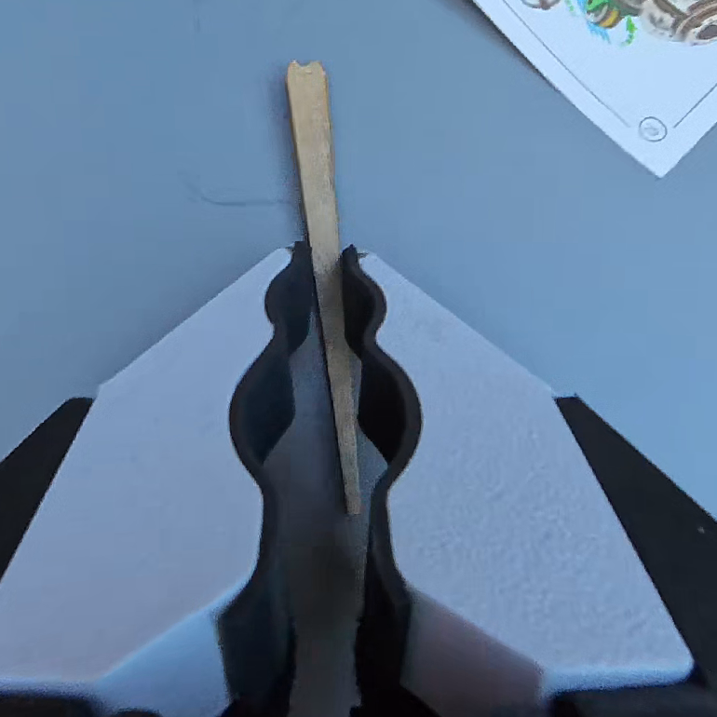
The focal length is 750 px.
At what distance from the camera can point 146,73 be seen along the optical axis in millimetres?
164

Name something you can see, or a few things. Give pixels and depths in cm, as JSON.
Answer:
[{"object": "thin wooden stick", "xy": [316, 171], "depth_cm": 15.8}]

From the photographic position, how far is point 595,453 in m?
0.089

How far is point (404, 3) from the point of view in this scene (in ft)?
0.569

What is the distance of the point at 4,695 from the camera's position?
64 millimetres

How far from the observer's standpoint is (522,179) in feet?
0.548

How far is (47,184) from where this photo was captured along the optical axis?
0.517 ft

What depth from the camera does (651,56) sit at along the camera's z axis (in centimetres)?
17.5
